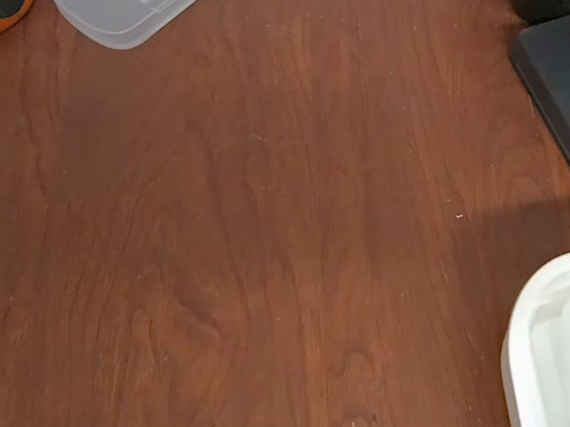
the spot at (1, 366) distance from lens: 14.1 inches.
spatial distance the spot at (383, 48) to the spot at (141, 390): 10.4 inches.
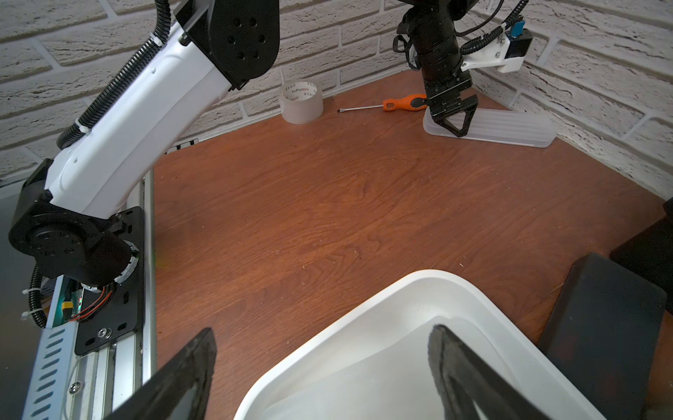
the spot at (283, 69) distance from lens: 22.8 inches.
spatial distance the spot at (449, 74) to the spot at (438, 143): 4.3 inches.
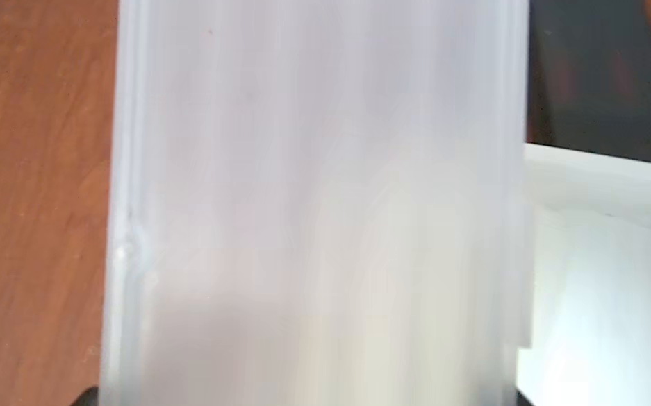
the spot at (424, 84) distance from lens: 4.0 inches.
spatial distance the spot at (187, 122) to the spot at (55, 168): 10.7 inches.
